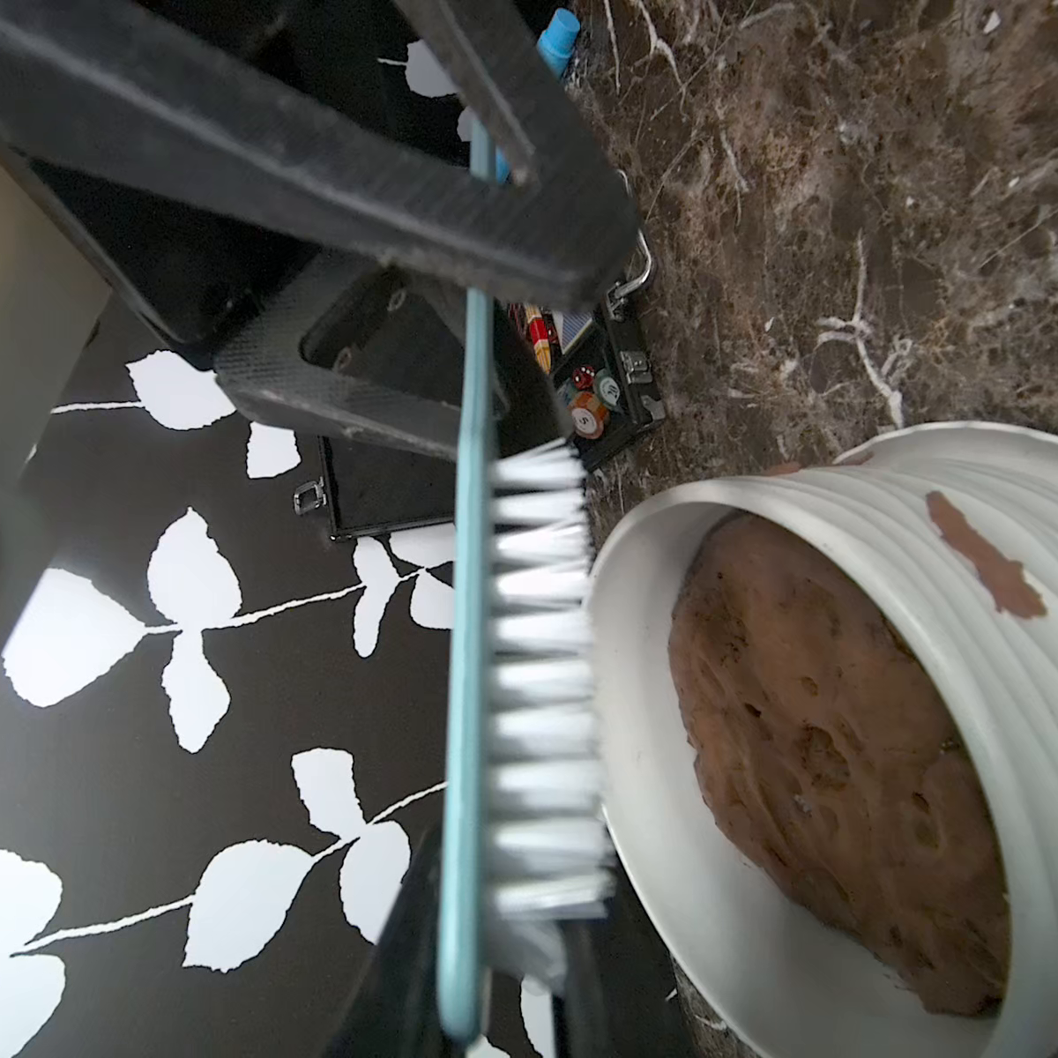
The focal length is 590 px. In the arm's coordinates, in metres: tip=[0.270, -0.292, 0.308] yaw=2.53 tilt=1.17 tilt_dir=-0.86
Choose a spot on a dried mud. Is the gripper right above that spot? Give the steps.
Dried mud: at (982, 558)
Going straight down, the gripper lands at: (995, 674)
Gap right in the picture ≈ -0.023 m
Gap up in the picture ≈ 0.018 m
Picture right, in the arm's axes = (cos(yaw), sin(yaw)) = (cos(2.53), sin(2.53)) = (-0.819, 0.574)
Picture up, in the arm's axes = (-sin(yaw), cos(yaw)) = (-0.574, -0.819)
Move = gap right × picture right + gap up × picture up = -0.023 × (-0.819, 0.574) + 0.018 × (-0.574, -0.819) = (0.009, -0.028) m
Goal = tip + move = (0.270, -0.292) + (0.009, -0.028) = (0.279, -0.320) m
Length of the move = √(0.009² + (-0.028)²) = 0.029 m
Lined up (within 0.02 m)? 0.029 ≥ 0.02, so no
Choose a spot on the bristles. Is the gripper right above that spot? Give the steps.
Bristles: at (542, 678)
Going straight down, the gripper lands at: (995, 674)
Gap right in the picture ≈ 0.011 m (measured parallel to the ground, though from here the point appears left of the landing spot)
Gap up in the picture ≈ 0.035 m
Picture right, in the arm's axes = (cos(yaw), sin(yaw)) = (cos(2.53), sin(2.53)) = (-0.819, 0.574)
Picture up, in the arm's axes = (-sin(yaw), cos(yaw)) = (-0.574, -0.819)
Move = gap right × picture right + gap up × picture up = 0.011 × (-0.819, 0.574) + 0.035 × (-0.574, -0.819) = (-0.029, -0.022) m
Goal = tip + move = (0.270, -0.292) + (-0.029, -0.022) = (0.241, -0.314) m
Length of the move = √((-0.029)² + (-0.022)²) = 0.036 m
Lined up (within 0.02 m)? 0.036 ≥ 0.02, so no
